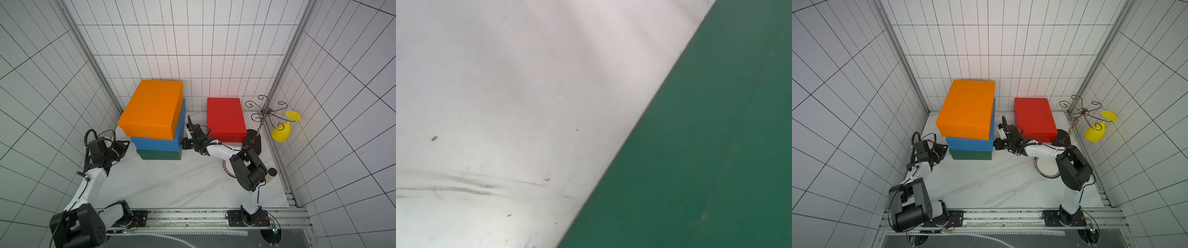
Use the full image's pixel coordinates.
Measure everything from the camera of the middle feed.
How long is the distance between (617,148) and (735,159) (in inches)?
3.21

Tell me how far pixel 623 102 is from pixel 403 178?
0.12 meters

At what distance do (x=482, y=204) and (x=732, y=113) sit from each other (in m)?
0.14

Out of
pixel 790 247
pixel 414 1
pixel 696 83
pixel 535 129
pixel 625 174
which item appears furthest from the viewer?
pixel 696 83

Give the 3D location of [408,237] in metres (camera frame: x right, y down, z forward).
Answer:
(-0.069, 0.041, 0.126)

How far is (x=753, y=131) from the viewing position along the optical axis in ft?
0.47

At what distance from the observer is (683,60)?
22.9cm

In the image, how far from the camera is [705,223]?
12.6 cm

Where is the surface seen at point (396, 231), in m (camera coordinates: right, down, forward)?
(-0.071, 0.038, 0.123)

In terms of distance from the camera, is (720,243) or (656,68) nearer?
(720,243)

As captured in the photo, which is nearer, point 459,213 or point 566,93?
point 459,213

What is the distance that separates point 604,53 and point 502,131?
3.01 inches

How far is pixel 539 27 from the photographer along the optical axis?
0.15 m

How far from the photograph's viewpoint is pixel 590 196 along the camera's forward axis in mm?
184

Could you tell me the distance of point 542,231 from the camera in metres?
0.17

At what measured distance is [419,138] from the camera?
0.12 metres

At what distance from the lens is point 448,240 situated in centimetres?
13.5
